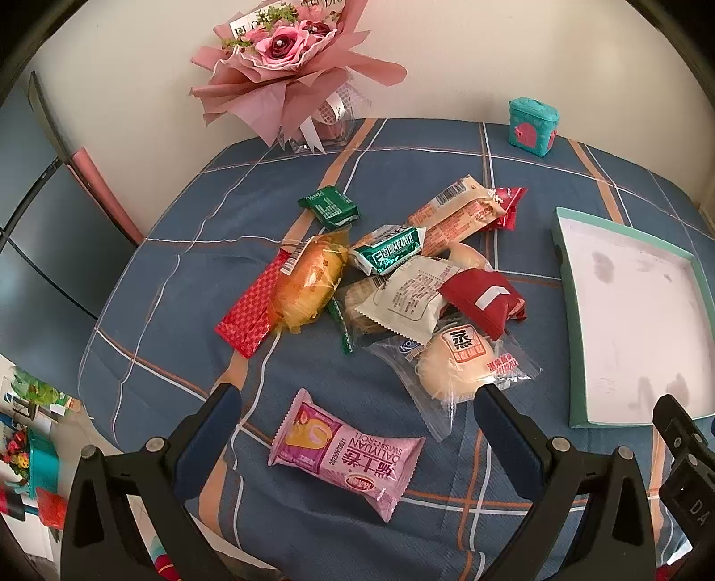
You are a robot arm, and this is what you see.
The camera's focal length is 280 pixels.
If the teal box at column 532, row 119 were pushed a little toward the right edge of the frame, would it get farther from the centre? Format: JSON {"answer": "yes"}
After a vertical flip of this frame, where would the teal box at column 532, row 119 appear: left or right? Format: JSON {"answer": "right"}
